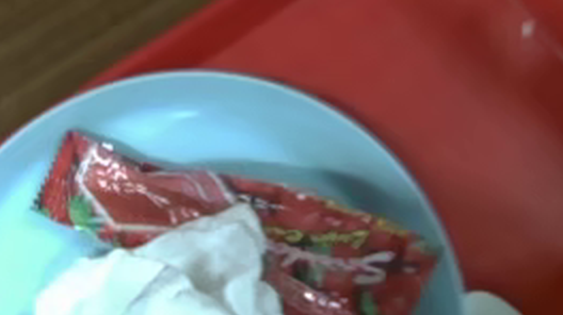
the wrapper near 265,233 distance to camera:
23.6 cm
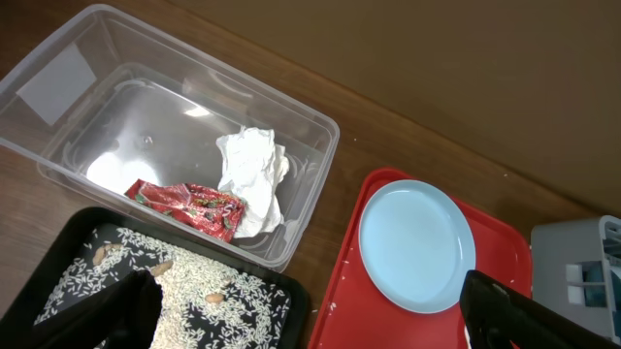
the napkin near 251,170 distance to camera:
39.0 cm
